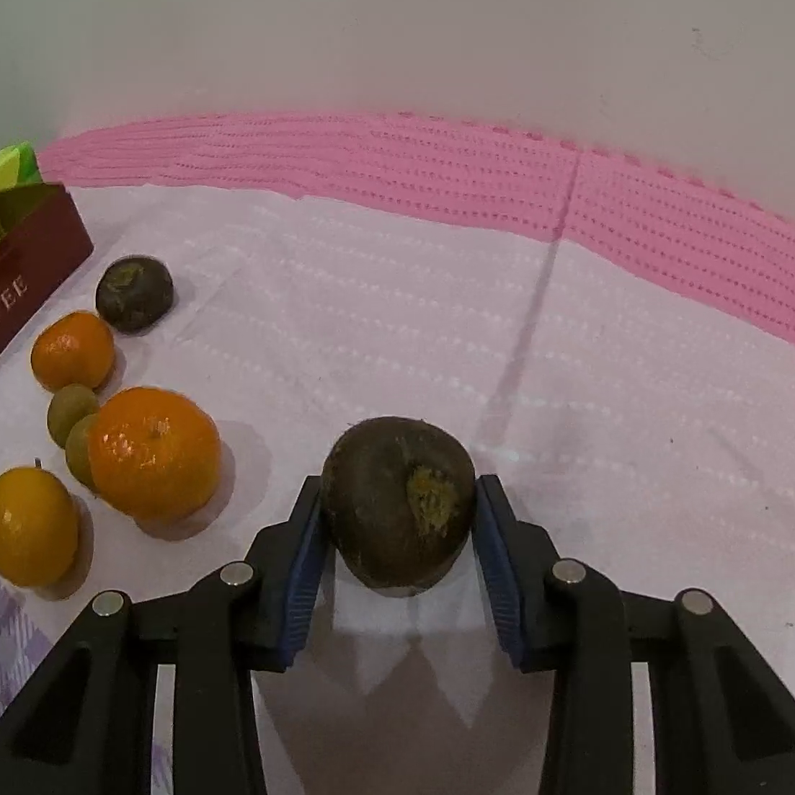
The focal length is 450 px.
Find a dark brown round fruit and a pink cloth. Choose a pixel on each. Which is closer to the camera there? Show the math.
Dark brown round fruit: pixel (397, 486), depth ≈ 10.0 cm
Pink cloth: pixel (710, 246), depth ≈ 21.0 cm
Compare the depths: 10.0 < 21.0
Closer: dark brown round fruit
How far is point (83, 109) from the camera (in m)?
0.41
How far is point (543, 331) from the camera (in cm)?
16.5
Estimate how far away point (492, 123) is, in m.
0.30
